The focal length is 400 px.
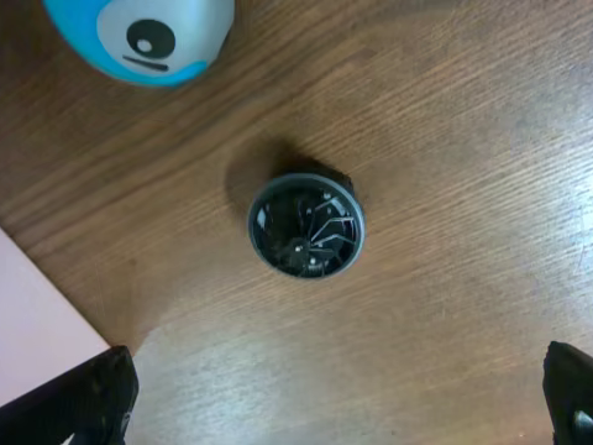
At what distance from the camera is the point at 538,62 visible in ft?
0.498

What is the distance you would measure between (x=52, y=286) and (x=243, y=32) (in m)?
0.191

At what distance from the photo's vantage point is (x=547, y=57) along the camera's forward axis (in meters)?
0.150

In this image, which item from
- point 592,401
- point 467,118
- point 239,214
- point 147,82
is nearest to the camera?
point 592,401

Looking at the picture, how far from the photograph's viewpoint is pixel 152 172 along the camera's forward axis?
0.679 ft

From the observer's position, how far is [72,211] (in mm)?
227

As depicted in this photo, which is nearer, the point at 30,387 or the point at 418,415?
the point at 418,415

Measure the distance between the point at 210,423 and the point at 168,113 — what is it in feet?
0.697

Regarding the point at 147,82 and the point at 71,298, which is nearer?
the point at 147,82

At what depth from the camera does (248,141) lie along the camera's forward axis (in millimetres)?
190

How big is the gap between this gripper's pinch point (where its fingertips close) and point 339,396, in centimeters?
17.5

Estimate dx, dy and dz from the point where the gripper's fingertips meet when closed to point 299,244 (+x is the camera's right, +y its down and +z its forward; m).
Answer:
(-0.006, -0.025, 0.080)

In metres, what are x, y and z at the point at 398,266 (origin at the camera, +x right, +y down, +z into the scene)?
(0.053, 0.023, 0.203)

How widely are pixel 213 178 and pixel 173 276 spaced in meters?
0.067

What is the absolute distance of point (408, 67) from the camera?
0.533ft

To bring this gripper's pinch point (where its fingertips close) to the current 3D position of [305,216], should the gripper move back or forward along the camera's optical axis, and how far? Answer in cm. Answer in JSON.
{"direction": "forward", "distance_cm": 7.8}

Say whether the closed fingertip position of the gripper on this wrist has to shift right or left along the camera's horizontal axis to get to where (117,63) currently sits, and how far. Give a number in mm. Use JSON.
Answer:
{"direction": "left", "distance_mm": 65}

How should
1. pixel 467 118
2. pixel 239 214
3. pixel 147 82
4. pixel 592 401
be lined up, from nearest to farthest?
pixel 592 401 < pixel 147 82 < pixel 467 118 < pixel 239 214

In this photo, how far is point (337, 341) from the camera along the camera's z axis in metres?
0.232

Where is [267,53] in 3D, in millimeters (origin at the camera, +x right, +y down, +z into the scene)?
(-12, -72, 172)

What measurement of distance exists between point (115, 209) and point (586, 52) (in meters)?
0.230

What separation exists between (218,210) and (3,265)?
0.144 m

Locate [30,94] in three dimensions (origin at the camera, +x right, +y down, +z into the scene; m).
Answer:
(-0.127, -0.061, 0.201)

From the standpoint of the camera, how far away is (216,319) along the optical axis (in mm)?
242

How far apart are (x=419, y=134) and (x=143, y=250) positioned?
159 millimetres

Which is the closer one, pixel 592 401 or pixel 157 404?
pixel 592 401

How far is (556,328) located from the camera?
0.661ft
